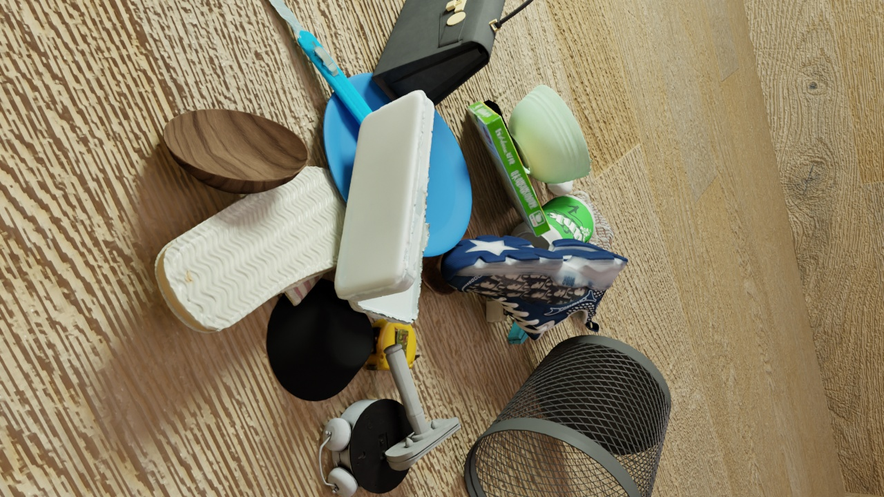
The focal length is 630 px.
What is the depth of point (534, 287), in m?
0.761
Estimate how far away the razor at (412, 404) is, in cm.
66.1
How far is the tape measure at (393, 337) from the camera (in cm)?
70.6
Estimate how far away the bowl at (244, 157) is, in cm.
54.9
